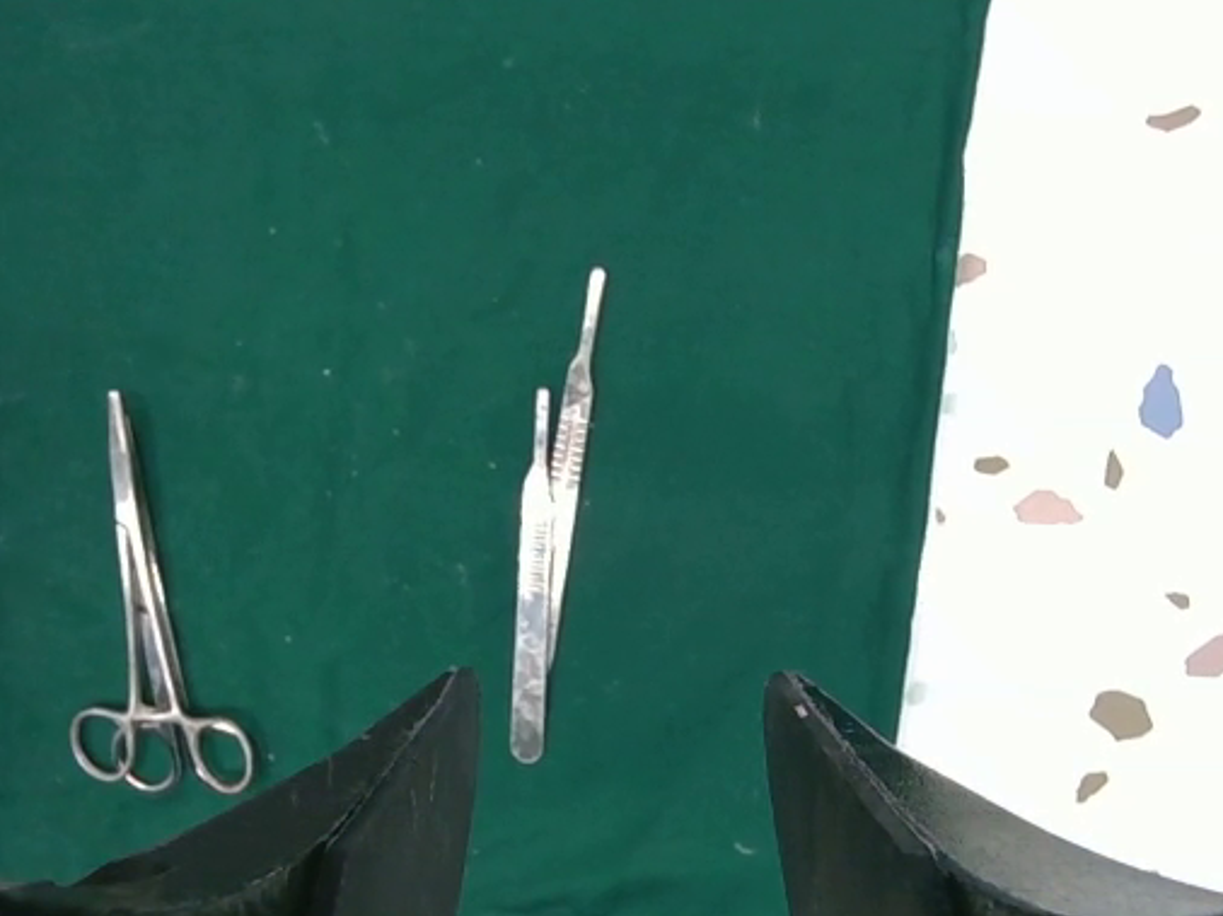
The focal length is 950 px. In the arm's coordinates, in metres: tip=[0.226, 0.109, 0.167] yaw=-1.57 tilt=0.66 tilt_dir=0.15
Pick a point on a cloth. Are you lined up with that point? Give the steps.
Cloth: pixel (305, 218)
Spot straight below the gripper: (681, 527)
Error right in the picture ≈ -0.114 m
Error up in the picture ≈ 0.093 m
Picture right, in the arm's axes = (cos(yaw), sin(yaw)) = (cos(-1.57), sin(-1.57)) = (0.001, -1.000)
Picture up, in the arm's axes = (-sin(yaw), cos(yaw)) = (1.000, 0.001)
Move = error right * picture right + error up * picture up = -0.114 * (0.001, -1.000) + 0.093 * (1.000, 0.001) = (0.093, 0.114) m
Target = tip + move = (0.226, 0.109) + (0.093, 0.114) = (0.319, 0.223) m
Length of the move = sqrt(0.093^2 + 0.114^2) = 0.147 m
Lined up (within 0.02 m)? 0.147 >= 0.02, so no
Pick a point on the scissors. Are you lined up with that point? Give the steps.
Scissors: pixel (155, 709)
Spot straight below the gripper: (681, 527)
Error right in the picture ≈ -0.184 m
Error up in the picture ≈ -0.068 m
Picture right, in the arm's axes = (cos(yaw), sin(yaw)) = (cos(-1.57), sin(-1.57)) = (0.001, -1.000)
Picture up, in the arm's axes = (-sin(yaw), cos(yaw)) = (1.000, 0.001)
Move = error right * picture right + error up * picture up = -0.184 * (0.001, -1.000) + (-0.068) * (1.000, 0.001) = (-0.068, 0.184) m
Target = tip + move = (0.226, 0.109) + (-0.068, 0.184) = (0.158, 0.293) m
Length of the move = sqrt((-0.068)^2 + 0.184^2) = 0.196 m
Lined up (within 0.02 m)? 0.196 >= 0.02, so no
